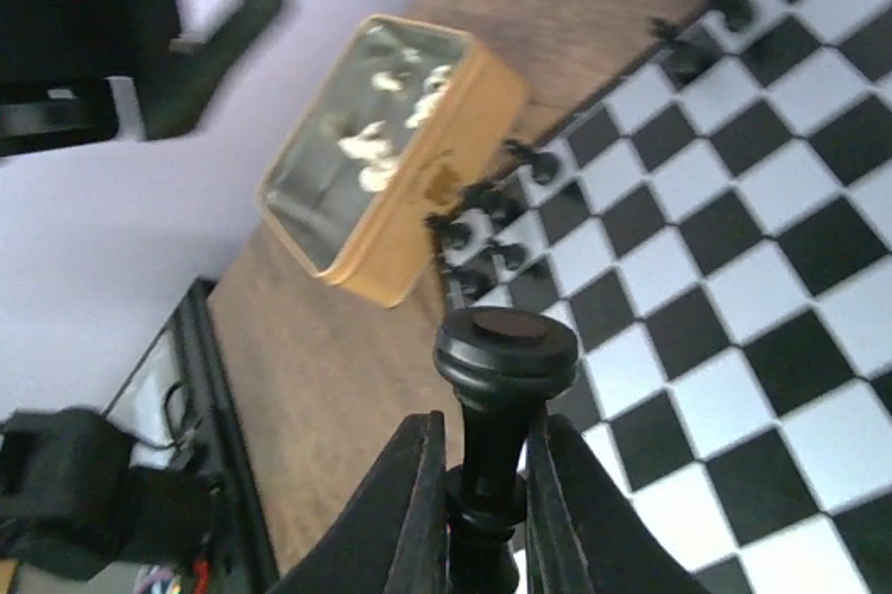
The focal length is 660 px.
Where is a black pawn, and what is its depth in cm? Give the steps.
Position in the image: (543, 164)
Opposite edges: (517, 141), (554, 178)
Size in pixels = sqrt((554 - 517)**2 + (178 - 141)**2) = 52 px
Physical size ~ 2.8 cm
Depth = focal length * physical size / size in pixels = 660 * 2.8 / 52 = 35.5 cm
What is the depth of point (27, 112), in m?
0.177
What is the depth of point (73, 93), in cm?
19.2
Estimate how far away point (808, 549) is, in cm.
20.4
